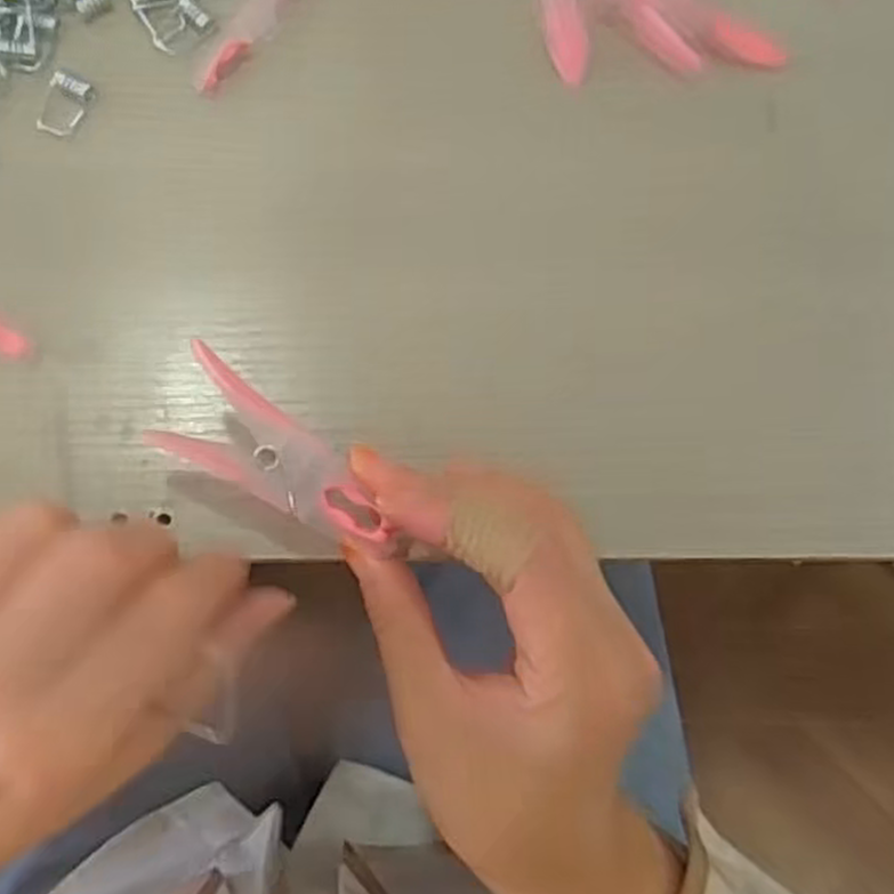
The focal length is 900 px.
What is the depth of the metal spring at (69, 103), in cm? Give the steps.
Opposite edges: (76, 74), (55, 138)
True size ~ 2.4 cm
Size in the image = sqrt((76 - 55)**2 + (138 - 74)**2) = 67 px
Depth = focal length * true size / size in the image = 900 * 2.4 / 67 = 32.2 cm
